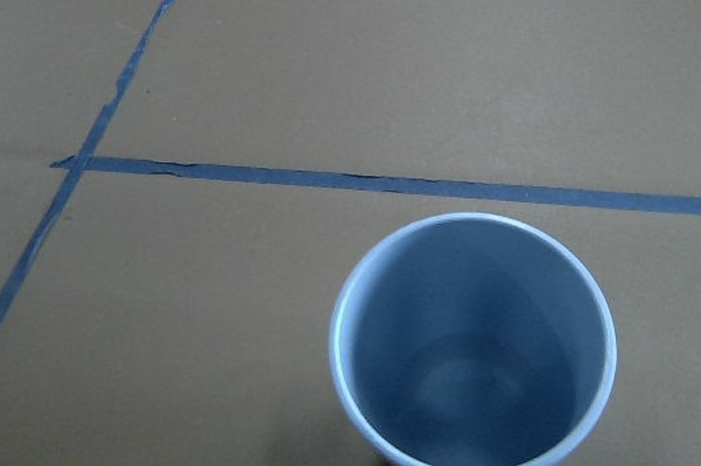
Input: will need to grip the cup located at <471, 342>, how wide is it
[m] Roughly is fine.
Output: 0.08 m
